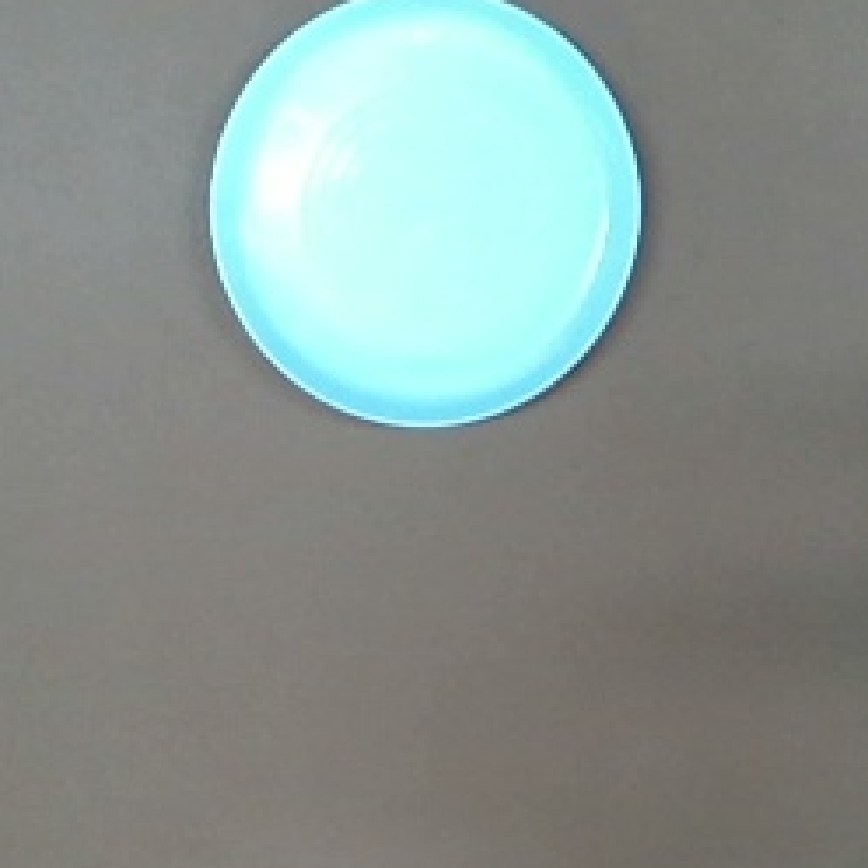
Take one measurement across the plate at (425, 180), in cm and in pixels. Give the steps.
True span ≈ 18.5 cm
Edges: (211, 206), (638, 206)
Span in the image = 638 − 211 = 427 px
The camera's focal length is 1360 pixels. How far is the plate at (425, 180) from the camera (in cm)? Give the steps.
Depth = focal length × true span / span in the image = 1360 × 18.5 / 427 = 58.9 cm
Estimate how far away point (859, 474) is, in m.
0.61
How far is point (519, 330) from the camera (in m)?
0.60
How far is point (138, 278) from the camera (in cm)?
61.2
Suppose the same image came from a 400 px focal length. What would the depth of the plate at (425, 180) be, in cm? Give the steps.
Depth = focal length × true span / span in the image = 400 × 18.5 / 427 = 17.3 cm
